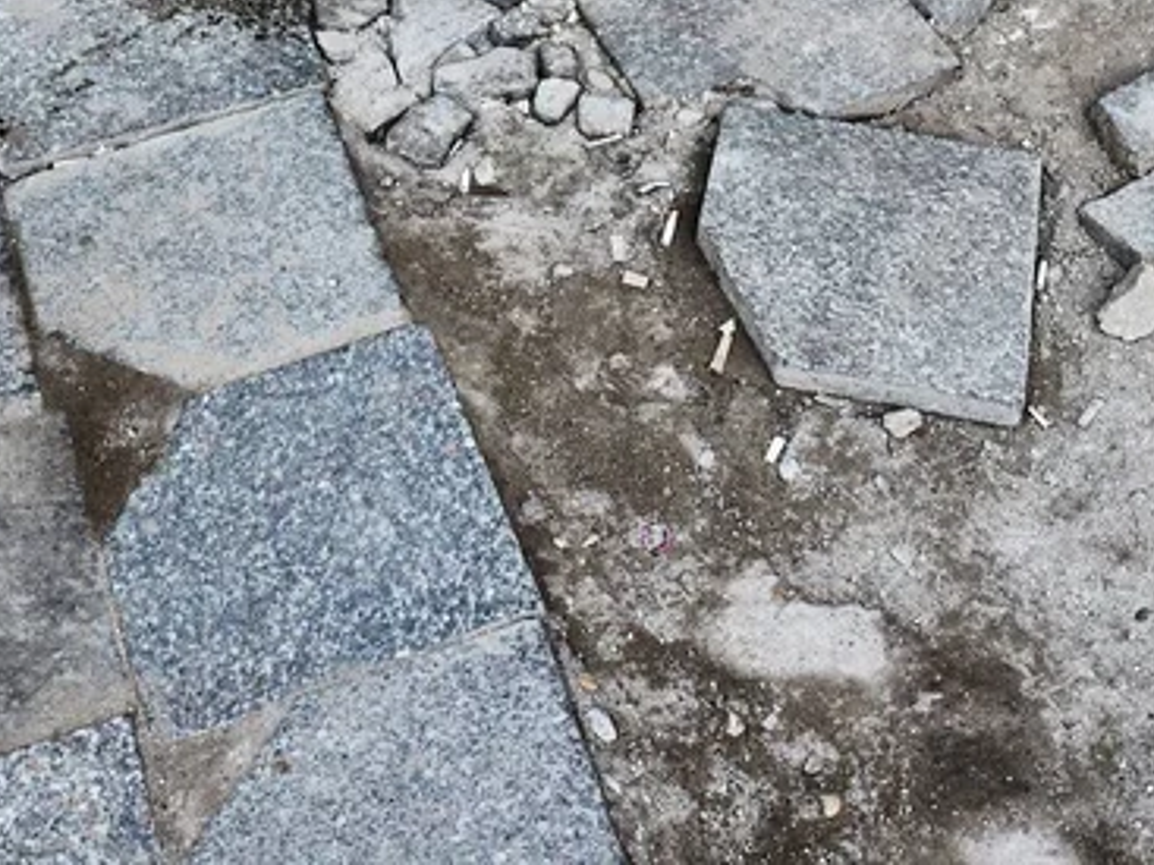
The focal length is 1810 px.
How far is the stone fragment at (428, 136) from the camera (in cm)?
375.4
